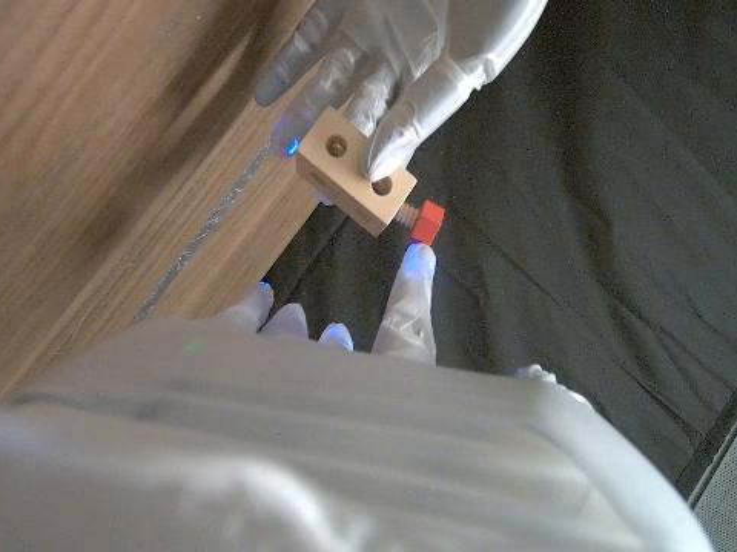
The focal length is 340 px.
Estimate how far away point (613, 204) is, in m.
0.642
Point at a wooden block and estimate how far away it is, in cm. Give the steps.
Location: (332, 146)
Edges: (307, 134), (397, 208)
Apparent size = √((397 − 307)² + (208 − 134)²) = 117 px
Real size ≈ 5.7 cm
Depth = focal length × real size ÷ apparent size = 340 × 5.7 ÷ 117 = 16.6 cm
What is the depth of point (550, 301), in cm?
61.9
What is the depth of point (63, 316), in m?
0.247
